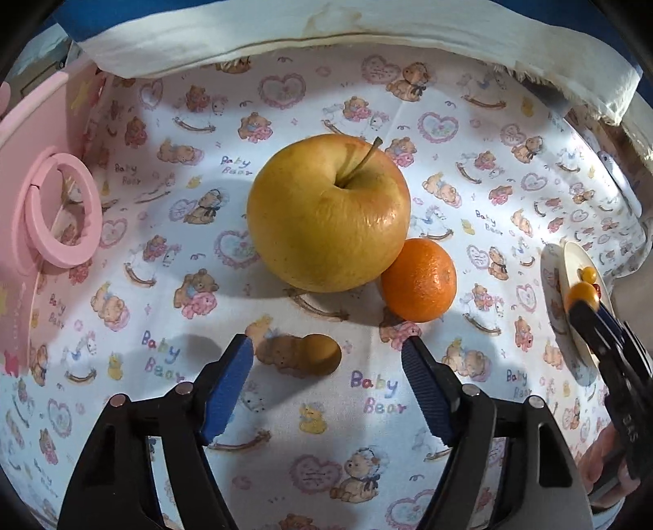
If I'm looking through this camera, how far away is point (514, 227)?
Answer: 9.3 in
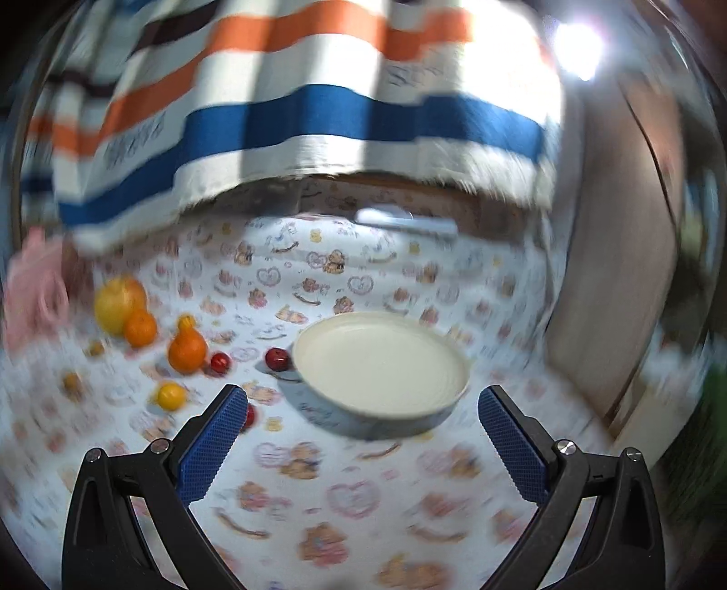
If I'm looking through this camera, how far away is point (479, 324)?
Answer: 16.3 in
